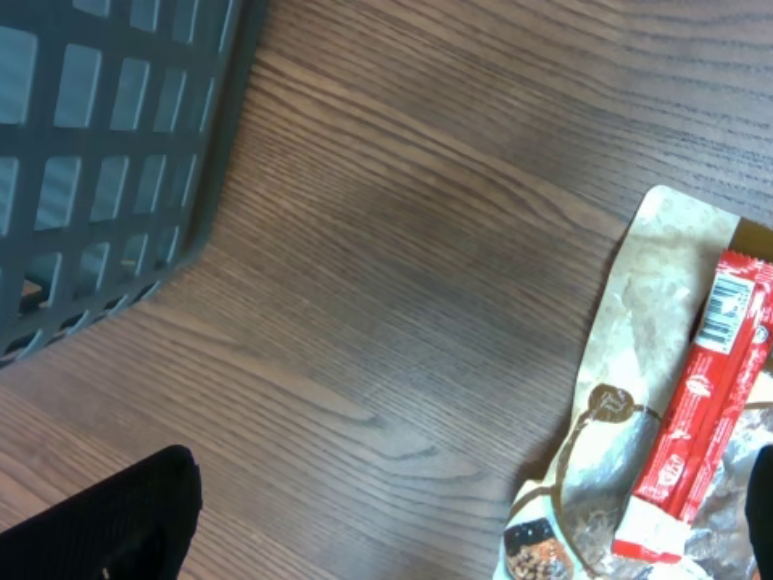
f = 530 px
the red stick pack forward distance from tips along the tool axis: 5 inches
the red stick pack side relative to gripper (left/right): Right
